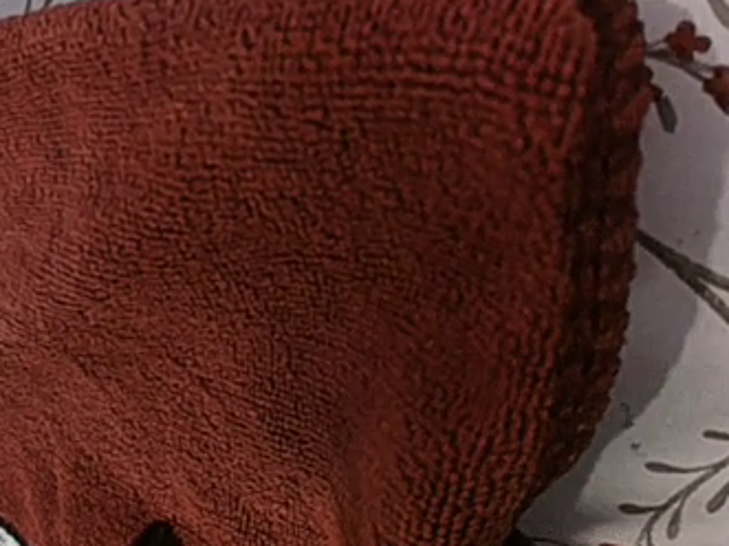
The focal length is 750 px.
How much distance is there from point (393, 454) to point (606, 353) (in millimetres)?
29

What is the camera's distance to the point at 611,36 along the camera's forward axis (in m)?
0.066

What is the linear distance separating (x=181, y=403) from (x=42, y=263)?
0.128ft

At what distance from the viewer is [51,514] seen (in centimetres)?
16.9

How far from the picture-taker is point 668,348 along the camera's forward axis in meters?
0.077

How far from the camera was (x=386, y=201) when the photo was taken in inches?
3.27

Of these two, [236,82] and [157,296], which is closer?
[236,82]

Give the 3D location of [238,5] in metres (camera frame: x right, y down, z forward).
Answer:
(-0.015, -0.031, 0.084)

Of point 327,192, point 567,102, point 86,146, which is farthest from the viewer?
point 86,146

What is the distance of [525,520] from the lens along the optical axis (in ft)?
0.317

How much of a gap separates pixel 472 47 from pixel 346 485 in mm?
61

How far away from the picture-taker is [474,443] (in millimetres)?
82

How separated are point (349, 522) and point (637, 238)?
0.178ft

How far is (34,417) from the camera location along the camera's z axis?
158 millimetres

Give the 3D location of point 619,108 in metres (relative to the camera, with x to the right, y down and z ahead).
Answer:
(0.024, -0.015, 0.067)

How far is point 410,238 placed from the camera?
0.083 metres

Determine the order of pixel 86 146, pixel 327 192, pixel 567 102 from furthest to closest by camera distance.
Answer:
pixel 86 146 → pixel 327 192 → pixel 567 102

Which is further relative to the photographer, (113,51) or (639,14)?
(113,51)

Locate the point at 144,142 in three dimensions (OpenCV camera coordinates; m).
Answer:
(-0.031, -0.018, 0.101)

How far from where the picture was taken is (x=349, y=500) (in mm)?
100

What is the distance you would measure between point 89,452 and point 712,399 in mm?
122

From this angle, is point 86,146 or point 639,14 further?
point 86,146

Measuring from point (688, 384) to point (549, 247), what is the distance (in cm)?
2.4
